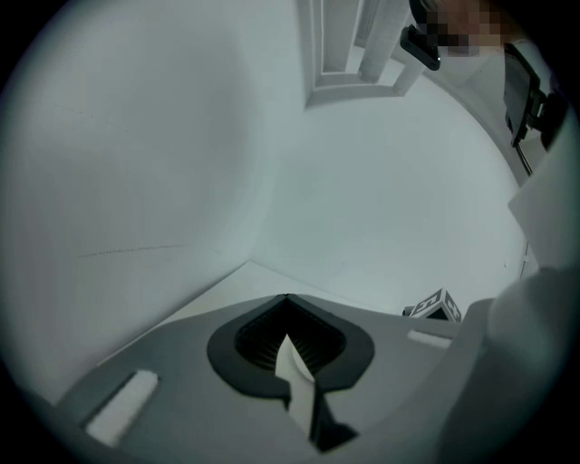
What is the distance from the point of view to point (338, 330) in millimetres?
59

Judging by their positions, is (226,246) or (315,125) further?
(315,125)

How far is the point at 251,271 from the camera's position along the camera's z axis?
0.530 m

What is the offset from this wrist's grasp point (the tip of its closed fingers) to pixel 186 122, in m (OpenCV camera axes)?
(-0.153, -0.206, 0.024)

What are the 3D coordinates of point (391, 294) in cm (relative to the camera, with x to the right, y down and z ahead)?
(50.7, 31.4, 55.2)

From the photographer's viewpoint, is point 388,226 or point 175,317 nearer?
point 175,317

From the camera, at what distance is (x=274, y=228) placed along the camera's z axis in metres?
0.605

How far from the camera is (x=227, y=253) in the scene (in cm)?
40.2

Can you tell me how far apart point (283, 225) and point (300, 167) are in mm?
272

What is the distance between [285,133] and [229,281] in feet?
1.905

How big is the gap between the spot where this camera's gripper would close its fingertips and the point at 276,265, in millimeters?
516

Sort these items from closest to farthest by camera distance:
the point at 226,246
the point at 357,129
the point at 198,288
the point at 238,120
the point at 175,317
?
1. the point at 175,317
2. the point at 238,120
3. the point at 198,288
4. the point at 226,246
5. the point at 357,129

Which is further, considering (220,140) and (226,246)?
(226,246)

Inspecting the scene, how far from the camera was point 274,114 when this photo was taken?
1.122 feet

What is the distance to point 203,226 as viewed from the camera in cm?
26.0

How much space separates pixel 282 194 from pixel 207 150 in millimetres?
412

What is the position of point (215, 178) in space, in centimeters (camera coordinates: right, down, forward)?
(-14.9, -10.6, 24.4)

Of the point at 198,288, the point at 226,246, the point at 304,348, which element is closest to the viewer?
the point at 304,348

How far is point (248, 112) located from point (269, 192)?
1.111ft

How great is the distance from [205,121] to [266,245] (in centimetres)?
51.0

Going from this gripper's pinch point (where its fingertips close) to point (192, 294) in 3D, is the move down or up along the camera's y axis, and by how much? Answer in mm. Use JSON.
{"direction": "down", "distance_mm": 105}

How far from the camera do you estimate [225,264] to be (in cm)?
40.4

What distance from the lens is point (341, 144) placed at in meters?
0.549

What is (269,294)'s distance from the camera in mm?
419

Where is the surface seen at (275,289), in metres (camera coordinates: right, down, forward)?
(-0.052, 0.207, 0.457)

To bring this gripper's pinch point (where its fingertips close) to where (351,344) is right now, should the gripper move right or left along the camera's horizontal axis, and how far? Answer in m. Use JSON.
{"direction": "right", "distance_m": 0.019}

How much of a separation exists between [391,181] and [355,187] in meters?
0.189
